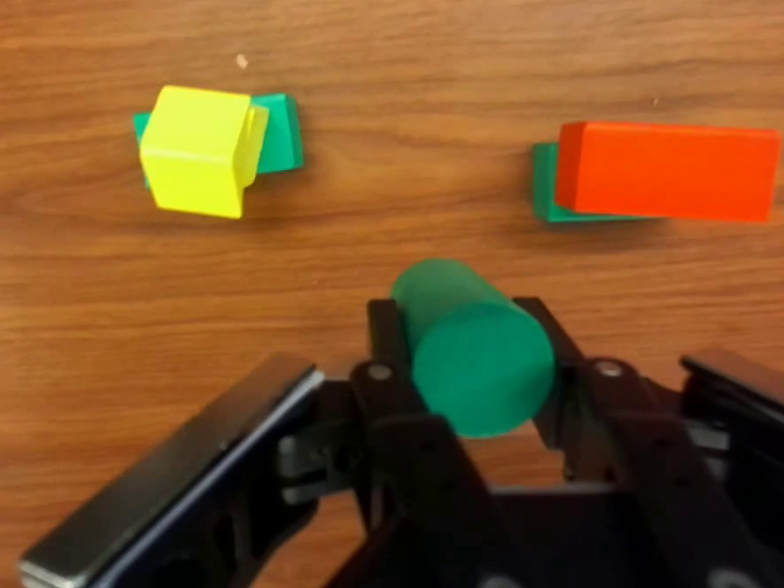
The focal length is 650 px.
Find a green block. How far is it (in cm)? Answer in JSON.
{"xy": [281, 155], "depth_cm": 25.1}
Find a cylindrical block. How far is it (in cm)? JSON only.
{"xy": [482, 354], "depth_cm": 14.0}
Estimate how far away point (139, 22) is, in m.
0.276
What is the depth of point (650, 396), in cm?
11.8
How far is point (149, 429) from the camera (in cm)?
31.0
